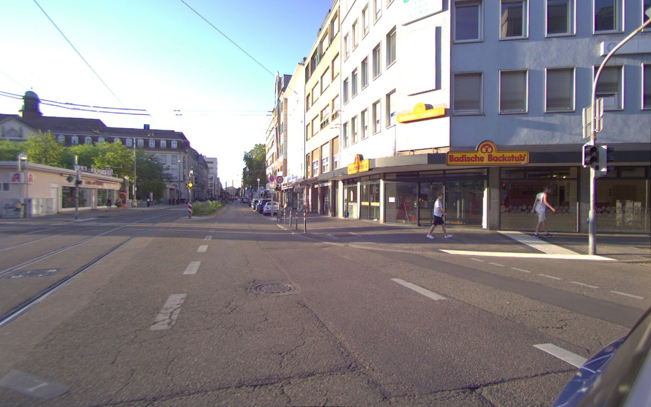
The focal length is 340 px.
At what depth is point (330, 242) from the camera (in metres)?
12.0

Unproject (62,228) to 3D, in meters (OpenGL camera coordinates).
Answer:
(-12.85, -1.36, -16.69)

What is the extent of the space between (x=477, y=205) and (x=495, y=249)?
31.7ft

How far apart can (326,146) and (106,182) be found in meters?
29.6

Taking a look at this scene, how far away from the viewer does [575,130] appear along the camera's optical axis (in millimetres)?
13874

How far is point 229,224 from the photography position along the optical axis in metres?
19.7

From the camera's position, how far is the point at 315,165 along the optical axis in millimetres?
34921

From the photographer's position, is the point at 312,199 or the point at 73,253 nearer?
the point at 73,253

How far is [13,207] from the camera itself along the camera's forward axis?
24877mm

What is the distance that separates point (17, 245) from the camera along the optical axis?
10.8 m

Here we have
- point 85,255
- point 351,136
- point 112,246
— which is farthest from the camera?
point 351,136

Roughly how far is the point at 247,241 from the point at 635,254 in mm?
11527

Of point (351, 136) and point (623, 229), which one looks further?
point (351, 136)

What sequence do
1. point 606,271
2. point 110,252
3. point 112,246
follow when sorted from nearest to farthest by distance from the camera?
point 606,271, point 110,252, point 112,246

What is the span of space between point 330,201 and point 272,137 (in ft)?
138

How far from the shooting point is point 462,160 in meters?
13.0

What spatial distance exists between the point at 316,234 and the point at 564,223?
408 inches

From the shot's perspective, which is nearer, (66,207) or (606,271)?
(606,271)

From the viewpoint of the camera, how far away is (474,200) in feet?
62.6

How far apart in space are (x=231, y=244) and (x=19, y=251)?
227 inches

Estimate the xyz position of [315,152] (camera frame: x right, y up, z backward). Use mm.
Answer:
(-606, 4634, -34466)

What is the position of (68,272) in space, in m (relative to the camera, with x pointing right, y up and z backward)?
(-5.18, -1.44, -6.90)

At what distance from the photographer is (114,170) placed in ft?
164
